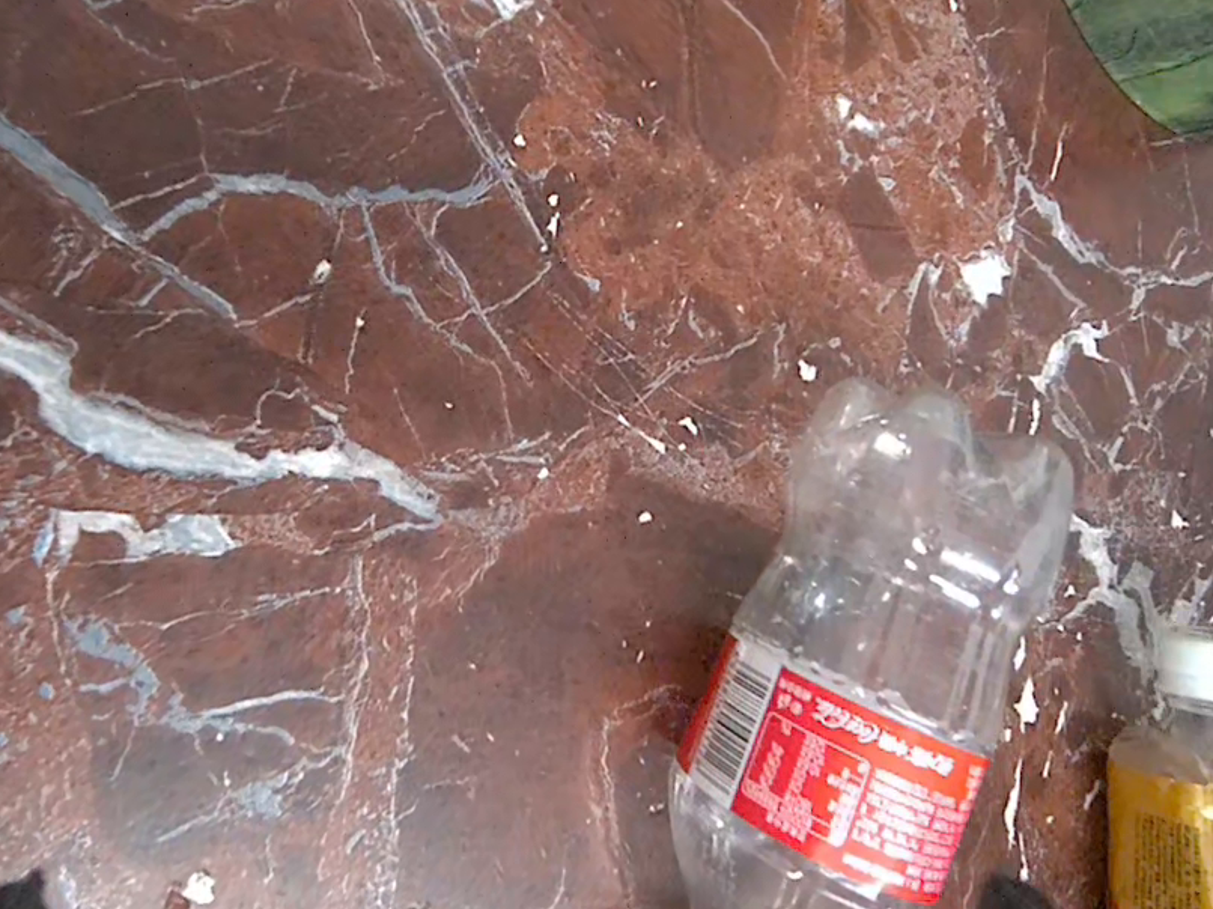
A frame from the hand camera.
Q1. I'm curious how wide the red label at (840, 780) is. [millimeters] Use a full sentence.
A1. The red label at (840, 780) is roughly 31mm across.

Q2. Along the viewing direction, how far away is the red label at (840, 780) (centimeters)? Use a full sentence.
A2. From the viewpoint of this photo, the red label at (840, 780) is 21.0cm away.

